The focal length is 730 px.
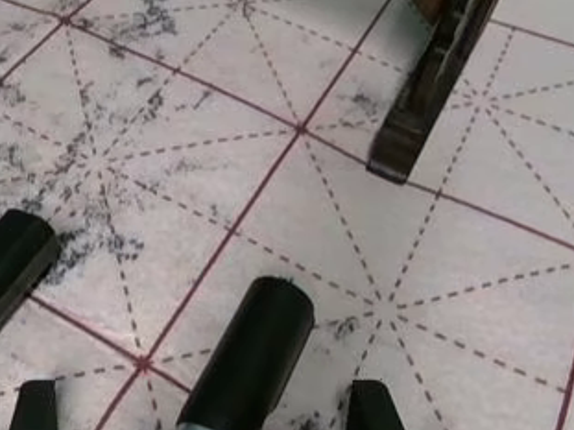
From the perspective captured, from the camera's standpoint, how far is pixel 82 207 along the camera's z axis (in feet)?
0.709

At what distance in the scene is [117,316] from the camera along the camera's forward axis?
19.7cm

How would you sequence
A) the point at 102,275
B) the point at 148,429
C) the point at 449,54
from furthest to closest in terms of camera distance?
1. the point at 449,54
2. the point at 102,275
3. the point at 148,429

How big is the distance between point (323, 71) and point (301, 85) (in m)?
0.012

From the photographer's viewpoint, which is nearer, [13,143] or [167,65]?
[13,143]

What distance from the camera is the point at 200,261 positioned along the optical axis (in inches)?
8.33

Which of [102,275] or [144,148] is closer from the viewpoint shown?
[102,275]

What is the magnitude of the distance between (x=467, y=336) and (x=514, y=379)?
15 mm

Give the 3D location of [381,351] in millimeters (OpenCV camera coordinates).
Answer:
(24, 36, 204)

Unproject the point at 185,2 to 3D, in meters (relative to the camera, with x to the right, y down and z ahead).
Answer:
(-0.040, -0.084, 0.280)

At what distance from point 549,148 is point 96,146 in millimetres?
151

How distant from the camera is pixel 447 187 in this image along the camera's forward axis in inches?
9.56

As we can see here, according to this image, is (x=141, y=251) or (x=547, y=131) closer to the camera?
(x=141, y=251)

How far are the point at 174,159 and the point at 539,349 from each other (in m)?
0.118

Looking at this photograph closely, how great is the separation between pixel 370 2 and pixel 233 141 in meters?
0.097

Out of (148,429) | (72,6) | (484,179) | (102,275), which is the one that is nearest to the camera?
(148,429)

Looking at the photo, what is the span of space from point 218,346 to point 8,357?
56mm

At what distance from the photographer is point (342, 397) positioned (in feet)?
0.639

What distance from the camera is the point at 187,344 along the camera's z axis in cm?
19.6

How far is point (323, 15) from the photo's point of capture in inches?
11.33

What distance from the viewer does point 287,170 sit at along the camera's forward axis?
23.7 cm

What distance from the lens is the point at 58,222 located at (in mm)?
212

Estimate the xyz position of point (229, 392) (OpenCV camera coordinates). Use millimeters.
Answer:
(-14, 41, 172)
